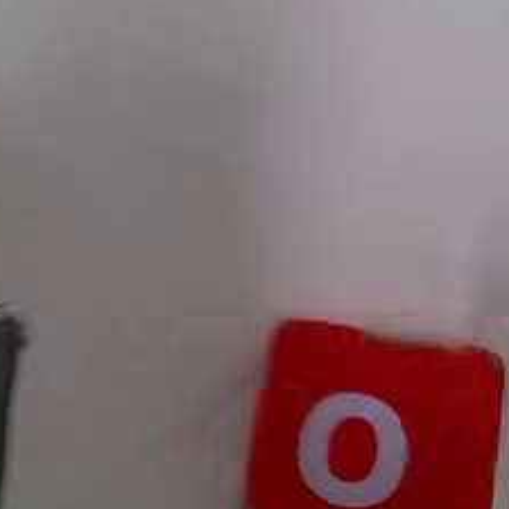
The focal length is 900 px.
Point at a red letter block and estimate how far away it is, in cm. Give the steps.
Pixel: (374, 451)
Edges: (253, 434), (494, 475)
Size in pixels = √((494 - 253)² + (475 - 434)²) = 244 px
Actual size ≈ 3.0 cm
Depth = focal length · actual size / size in pixels = 900 · 3.0 / 244 = 11.1 cm
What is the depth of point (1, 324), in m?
0.092
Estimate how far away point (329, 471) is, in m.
0.111
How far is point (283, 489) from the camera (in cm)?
11.1
